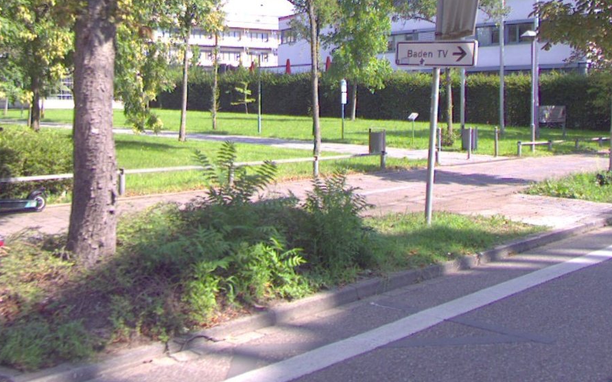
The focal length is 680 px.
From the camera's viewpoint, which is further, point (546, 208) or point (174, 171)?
point (174, 171)

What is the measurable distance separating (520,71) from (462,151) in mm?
24481

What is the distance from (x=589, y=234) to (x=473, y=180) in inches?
186

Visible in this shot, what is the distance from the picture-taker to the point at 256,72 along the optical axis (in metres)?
56.1

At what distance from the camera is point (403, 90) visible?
47.3 m

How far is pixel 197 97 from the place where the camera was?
60817 mm

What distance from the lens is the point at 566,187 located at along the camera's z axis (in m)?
12.4

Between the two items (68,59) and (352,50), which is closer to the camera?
(68,59)

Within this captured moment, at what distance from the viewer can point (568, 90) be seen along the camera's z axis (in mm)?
40530

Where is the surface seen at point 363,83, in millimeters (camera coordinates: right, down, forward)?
(3993, -7371, 48863)

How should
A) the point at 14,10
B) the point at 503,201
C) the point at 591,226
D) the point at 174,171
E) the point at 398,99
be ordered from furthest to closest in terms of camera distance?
the point at 398,99, the point at 14,10, the point at 174,171, the point at 503,201, the point at 591,226

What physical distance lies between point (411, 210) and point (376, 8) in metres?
31.4

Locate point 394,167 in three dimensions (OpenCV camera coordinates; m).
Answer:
(1.88, -0.52, 15.31)

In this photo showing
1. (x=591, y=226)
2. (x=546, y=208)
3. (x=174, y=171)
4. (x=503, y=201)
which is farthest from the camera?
(x=174, y=171)

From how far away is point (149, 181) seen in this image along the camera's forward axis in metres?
11.0

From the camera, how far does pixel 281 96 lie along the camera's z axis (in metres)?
54.6

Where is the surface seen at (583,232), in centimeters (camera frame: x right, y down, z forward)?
(340, 46, 923)

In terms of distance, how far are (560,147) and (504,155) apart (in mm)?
3729

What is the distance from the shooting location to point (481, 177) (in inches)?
554

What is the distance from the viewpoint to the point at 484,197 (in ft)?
37.4

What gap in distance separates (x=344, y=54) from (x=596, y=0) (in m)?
27.5

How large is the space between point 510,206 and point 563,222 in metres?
1.25

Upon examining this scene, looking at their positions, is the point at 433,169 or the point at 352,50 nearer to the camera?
the point at 433,169
